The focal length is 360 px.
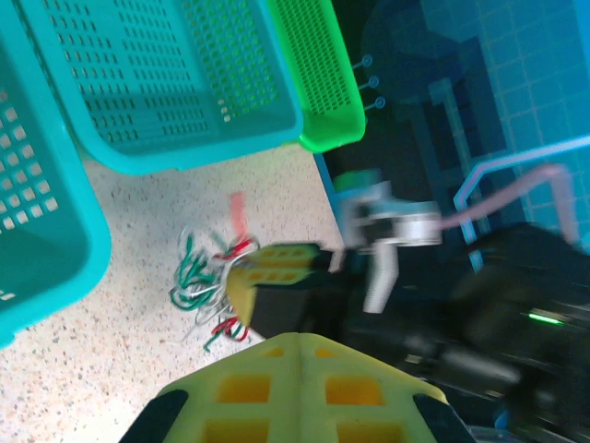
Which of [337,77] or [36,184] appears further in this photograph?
[337,77]

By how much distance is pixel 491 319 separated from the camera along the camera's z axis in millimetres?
196

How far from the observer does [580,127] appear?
1.633 feet

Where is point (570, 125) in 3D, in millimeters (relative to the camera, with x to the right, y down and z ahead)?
(390, -134, 503)

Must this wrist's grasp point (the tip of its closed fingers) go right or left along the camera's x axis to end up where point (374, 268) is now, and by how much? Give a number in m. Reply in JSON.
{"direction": "right", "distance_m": 0.048}

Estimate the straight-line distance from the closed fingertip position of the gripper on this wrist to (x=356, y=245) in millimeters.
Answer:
127

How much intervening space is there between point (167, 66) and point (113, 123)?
0.106 metres

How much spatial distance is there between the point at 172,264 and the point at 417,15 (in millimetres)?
517

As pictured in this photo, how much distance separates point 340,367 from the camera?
7.2cm

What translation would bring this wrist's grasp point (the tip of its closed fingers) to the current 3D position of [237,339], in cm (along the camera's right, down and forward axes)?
(-6.7, 10.0, 31.4)

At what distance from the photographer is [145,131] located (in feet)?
1.186

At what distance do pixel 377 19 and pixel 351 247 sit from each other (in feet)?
1.680

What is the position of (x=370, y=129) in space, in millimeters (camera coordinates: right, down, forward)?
(135, -164, 644)

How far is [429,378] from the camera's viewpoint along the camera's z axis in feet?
0.759

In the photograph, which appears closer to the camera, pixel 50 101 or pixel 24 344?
pixel 50 101

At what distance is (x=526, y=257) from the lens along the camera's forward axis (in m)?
0.192

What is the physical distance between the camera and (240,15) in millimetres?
402

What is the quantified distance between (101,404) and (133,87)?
292mm

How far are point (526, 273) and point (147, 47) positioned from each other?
0.405 meters

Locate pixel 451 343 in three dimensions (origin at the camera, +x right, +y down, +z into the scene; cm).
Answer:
(9.6, 7.6, 22.0)

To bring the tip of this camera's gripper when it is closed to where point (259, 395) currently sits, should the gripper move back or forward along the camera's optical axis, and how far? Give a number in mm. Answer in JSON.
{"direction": "back", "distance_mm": 21}

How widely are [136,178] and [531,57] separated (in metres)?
0.545

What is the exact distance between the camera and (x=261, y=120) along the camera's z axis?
41.8 cm

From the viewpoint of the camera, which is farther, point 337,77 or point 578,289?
point 337,77

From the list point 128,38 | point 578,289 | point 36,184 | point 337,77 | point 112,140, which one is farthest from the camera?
point 337,77

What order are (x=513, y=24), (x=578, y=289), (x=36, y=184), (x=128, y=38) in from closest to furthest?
1. (x=578, y=289)
2. (x=36, y=184)
3. (x=128, y=38)
4. (x=513, y=24)

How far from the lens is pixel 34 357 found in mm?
253
